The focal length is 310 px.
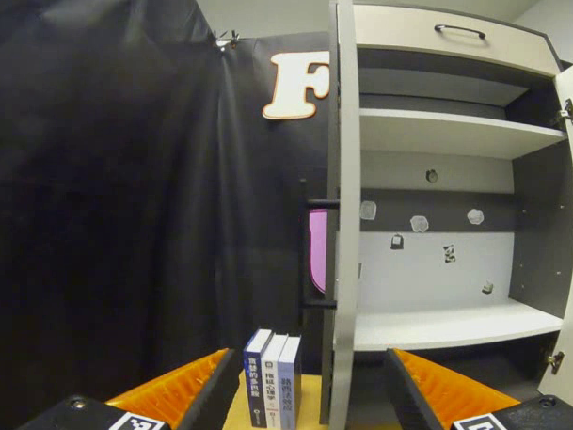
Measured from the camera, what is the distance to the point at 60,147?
35.9 cm

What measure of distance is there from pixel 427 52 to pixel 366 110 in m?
0.193

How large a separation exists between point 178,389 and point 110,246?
50.3cm

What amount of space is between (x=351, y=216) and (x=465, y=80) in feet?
1.777

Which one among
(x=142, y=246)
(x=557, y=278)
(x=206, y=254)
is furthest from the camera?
(x=206, y=254)

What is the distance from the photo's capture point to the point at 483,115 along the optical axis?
61.5cm

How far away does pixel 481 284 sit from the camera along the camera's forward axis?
631 millimetres

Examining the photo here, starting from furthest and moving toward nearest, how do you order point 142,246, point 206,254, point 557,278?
point 206,254, point 142,246, point 557,278

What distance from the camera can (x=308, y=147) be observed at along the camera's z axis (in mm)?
851

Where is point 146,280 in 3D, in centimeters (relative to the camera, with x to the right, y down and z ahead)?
(-32.6, 16.9, 62.6)

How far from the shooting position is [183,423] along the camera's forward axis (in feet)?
0.250

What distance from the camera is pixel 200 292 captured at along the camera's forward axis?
83.7 cm

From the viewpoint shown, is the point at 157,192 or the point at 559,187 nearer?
the point at 559,187

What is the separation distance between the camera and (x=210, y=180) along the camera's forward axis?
88.1 centimetres

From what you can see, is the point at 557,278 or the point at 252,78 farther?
the point at 252,78

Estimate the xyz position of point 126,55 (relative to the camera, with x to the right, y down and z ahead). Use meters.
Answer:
(-0.318, -0.348, 0.445)

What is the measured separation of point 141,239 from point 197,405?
1.945ft

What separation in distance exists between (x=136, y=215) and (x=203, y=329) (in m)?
0.470

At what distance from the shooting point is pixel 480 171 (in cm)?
63.2

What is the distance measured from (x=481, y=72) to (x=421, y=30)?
0.520ft

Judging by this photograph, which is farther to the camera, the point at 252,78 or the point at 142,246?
the point at 252,78

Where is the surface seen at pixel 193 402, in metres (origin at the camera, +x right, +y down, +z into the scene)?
(-0.039, 0.083, 0.093)

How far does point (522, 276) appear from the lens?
1.806 ft
